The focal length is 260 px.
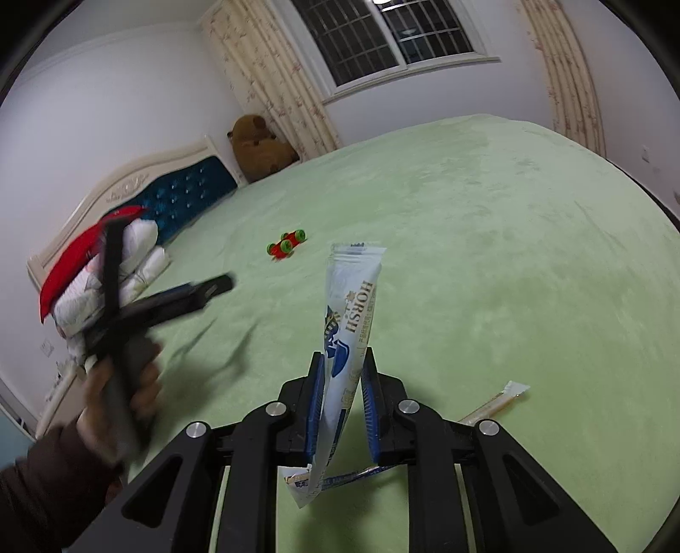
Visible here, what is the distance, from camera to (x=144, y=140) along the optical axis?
1.197 m

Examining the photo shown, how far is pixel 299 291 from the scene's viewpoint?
0.920 feet

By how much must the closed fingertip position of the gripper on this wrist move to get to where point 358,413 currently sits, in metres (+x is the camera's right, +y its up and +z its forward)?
(0.008, -0.030, 0.008)

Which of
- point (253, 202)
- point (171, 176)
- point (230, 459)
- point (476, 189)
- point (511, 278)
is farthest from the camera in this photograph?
point (171, 176)

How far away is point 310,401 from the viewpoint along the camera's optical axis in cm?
8.3

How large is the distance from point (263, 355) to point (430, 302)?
147 millimetres

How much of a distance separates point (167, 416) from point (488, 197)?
438 mm

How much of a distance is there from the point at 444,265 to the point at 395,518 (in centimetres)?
19.0

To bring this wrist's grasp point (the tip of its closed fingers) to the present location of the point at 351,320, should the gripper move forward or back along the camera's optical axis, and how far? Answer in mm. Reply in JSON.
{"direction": "back", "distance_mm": 40}

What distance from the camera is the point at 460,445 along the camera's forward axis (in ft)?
0.210

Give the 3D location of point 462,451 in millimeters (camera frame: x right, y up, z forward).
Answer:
(36, -47, 62)

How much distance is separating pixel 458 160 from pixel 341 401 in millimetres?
511

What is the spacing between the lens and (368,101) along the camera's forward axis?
1.611 m

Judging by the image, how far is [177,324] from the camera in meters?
0.369

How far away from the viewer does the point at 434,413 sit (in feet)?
0.238

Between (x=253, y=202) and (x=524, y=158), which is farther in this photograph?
(x=253, y=202)

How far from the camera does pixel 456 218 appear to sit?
262 mm

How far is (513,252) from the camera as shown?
0.182 metres

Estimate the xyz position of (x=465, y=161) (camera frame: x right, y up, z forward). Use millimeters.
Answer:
(234, 256, 409)

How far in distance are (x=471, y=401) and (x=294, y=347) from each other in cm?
14.3

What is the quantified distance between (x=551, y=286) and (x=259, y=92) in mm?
2496

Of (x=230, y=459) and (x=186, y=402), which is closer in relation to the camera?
(x=230, y=459)

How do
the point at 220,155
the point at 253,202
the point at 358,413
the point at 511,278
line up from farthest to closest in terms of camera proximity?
the point at 220,155
the point at 253,202
the point at 511,278
the point at 358,413

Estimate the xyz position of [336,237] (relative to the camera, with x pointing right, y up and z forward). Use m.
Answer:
(-0.008, 0.080, 0.355)

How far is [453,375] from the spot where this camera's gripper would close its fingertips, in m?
0.062

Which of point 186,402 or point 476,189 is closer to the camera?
point 186,402

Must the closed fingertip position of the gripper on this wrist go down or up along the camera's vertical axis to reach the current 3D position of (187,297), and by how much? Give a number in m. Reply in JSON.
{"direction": "up", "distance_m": 0.035}
